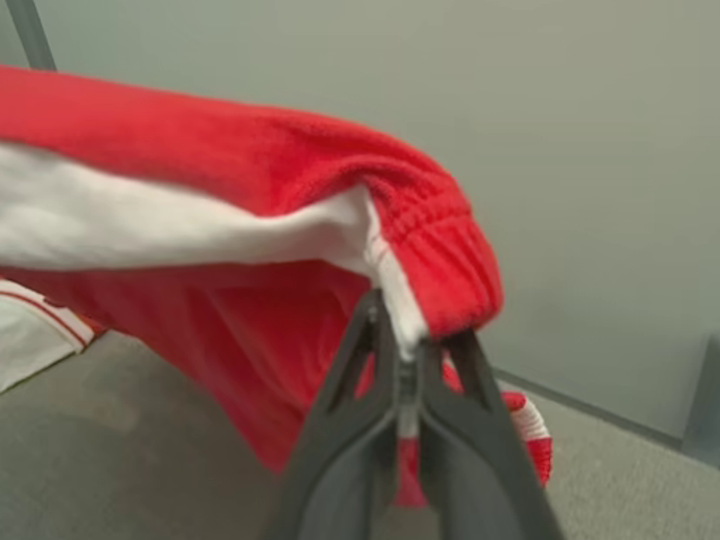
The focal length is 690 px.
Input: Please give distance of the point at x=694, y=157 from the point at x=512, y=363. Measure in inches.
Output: About 10.8 inches, straight-line.
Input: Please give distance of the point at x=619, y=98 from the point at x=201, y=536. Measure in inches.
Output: About 15.0 inches, straight-line.
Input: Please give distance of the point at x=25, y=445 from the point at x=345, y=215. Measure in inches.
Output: About 13.6 inches, straight-line.
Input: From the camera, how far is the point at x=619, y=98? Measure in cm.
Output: Maybe 47.4 centimetres.
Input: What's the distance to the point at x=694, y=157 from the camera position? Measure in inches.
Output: About 18.4 inches.
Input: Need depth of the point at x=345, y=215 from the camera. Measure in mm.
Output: That's 117 millimetres.
